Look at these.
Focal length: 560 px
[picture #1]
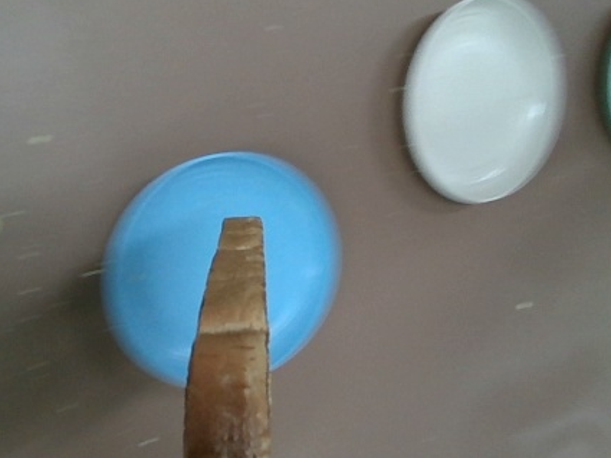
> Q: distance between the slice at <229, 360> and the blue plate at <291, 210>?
Close to 36.9 cm.
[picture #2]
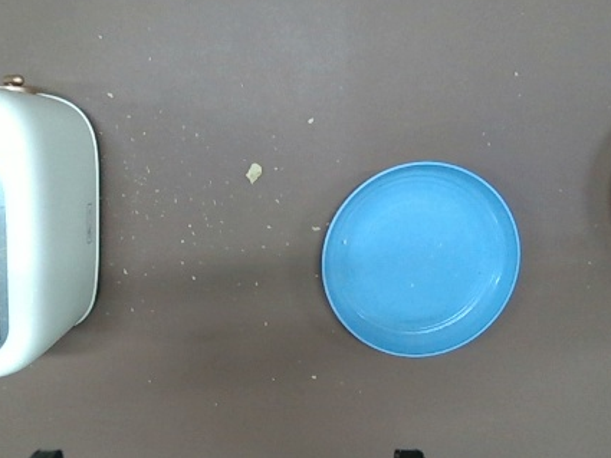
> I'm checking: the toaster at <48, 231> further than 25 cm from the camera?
yes
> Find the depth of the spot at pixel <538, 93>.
It's roughly 57.0 cm from the lens.
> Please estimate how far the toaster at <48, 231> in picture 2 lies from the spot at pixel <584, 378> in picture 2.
roughly 56.6 cm
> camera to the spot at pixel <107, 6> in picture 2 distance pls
Looks like 52.2 cm.
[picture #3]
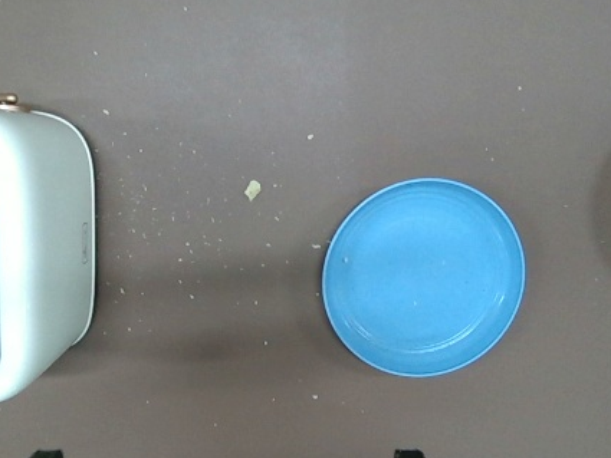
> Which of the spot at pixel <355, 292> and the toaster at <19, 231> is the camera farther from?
That's the spot at pixel <355, 292>.
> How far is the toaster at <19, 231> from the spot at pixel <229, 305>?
Estimated: 23.3 cm.
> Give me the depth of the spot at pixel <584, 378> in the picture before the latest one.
Around 62.2 cm.
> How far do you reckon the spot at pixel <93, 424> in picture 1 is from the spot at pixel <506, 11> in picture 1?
It's about 54.7 cm.
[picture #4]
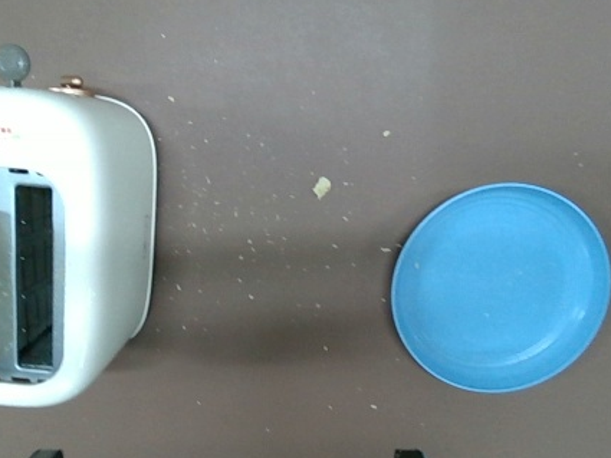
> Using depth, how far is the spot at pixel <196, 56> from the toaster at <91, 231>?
Just about 21.1 cm.
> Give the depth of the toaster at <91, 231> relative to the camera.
The depth is 36.0 cm.
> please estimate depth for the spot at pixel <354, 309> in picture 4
Roughly 54.1 cm.
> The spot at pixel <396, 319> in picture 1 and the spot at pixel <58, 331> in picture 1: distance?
Around 33.3 cm, point to point.
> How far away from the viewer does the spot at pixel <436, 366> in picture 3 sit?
Depth: 57.0 cm.
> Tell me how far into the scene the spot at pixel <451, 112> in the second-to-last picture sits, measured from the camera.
That's 55.2 cm.
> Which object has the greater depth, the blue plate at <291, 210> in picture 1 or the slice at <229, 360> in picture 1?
The more distant is the blue plate.
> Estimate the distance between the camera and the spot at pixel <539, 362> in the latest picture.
That's 54.3 cm.
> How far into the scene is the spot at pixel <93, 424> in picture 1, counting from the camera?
44.5 cm.
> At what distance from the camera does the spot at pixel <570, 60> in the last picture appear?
Approximately 51.0 cm.
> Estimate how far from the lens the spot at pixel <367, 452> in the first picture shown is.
About 59.8 cm.
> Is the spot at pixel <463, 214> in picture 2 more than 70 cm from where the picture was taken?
no
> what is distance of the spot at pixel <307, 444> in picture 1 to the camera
Around 55.7 cm.
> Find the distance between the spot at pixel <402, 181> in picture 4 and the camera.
About 52.2 cm.
